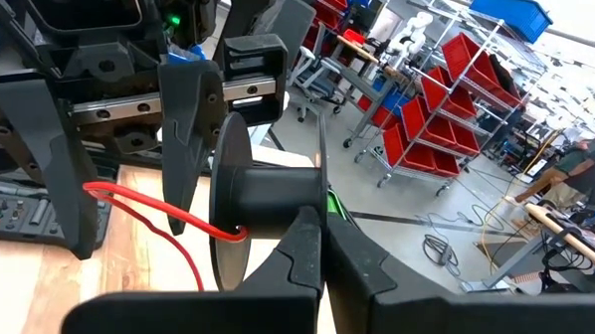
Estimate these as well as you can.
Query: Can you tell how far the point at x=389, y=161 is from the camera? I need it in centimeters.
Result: 325.5
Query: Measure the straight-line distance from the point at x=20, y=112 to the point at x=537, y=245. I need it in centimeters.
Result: 291.8
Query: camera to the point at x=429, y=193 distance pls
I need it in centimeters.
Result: 381.2
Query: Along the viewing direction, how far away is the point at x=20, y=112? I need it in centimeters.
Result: 13.3
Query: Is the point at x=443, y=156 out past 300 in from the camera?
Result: no
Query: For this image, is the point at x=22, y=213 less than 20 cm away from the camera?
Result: no
